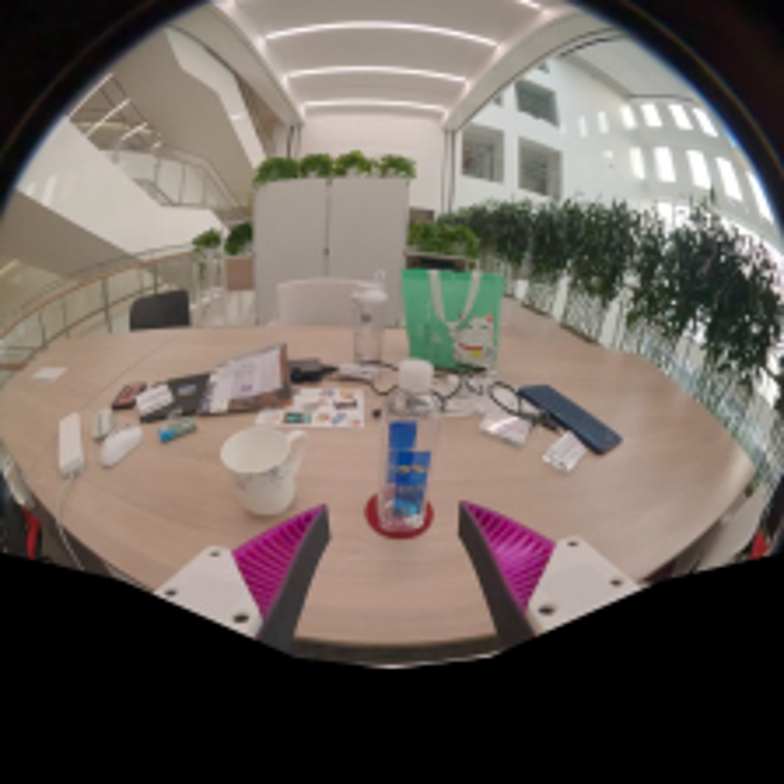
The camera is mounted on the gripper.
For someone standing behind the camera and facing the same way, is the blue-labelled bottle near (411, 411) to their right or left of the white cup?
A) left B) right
B)
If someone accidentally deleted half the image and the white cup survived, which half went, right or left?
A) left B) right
B)
